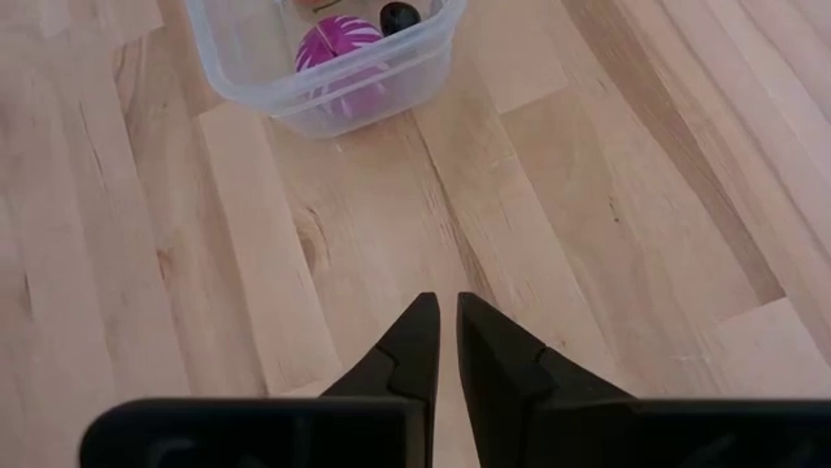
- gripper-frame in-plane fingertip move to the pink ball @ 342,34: 5.0 cm to the left, 7.8 cm up
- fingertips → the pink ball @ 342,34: 17.8 cm
